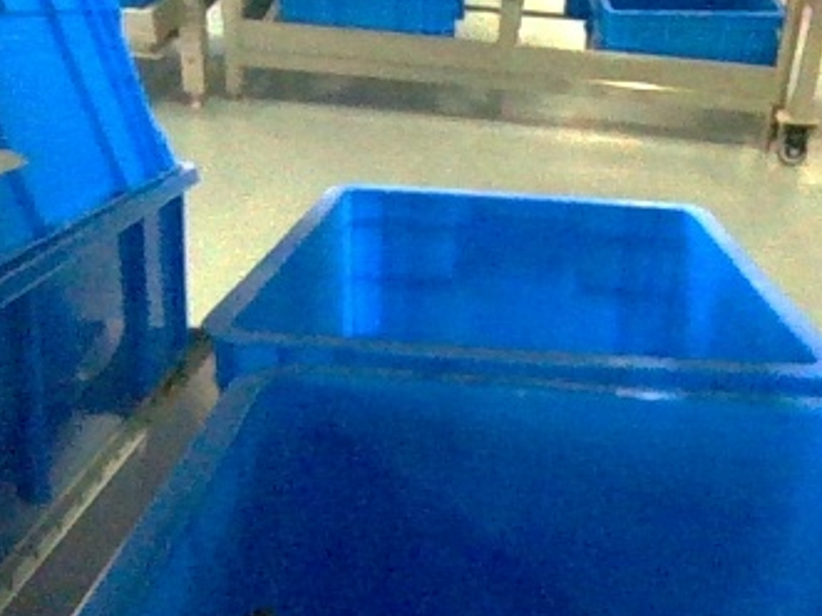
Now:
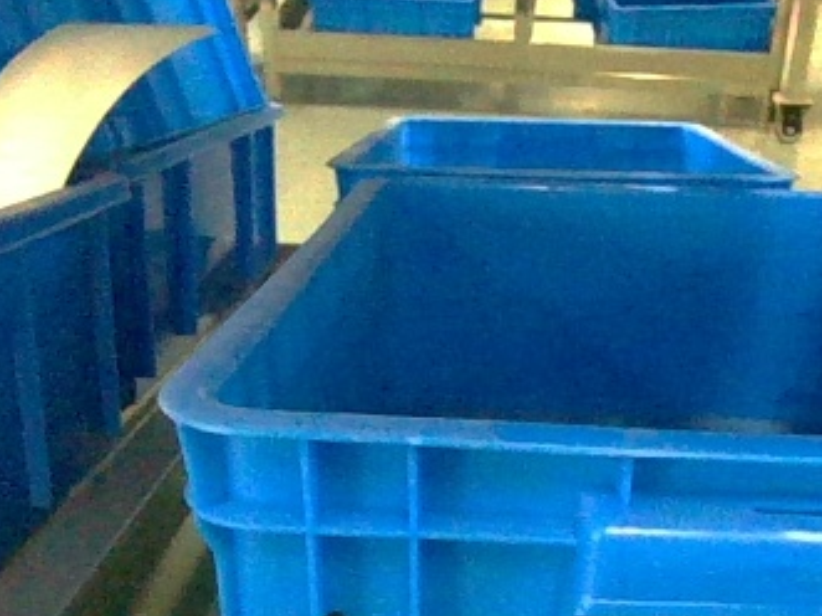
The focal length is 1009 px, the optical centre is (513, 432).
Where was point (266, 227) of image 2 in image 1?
[174, 309]
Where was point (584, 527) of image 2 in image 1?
out of view
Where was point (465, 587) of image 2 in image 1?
out of view
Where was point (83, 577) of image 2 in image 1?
out of view
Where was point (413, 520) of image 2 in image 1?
out of view
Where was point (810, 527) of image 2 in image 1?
out of view
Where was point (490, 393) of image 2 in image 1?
out of view
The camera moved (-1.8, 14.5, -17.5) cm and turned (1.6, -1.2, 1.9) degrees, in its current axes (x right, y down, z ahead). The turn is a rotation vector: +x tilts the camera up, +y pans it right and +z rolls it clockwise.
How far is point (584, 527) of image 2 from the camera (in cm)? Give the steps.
Match in image 1: out of view, so can't triangulate
Estimated depth ≈ 23.7 cm
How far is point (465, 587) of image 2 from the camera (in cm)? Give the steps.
Match in image 1: out of view, so can't triangulate
Estimated depth ≈ 25.6 cm
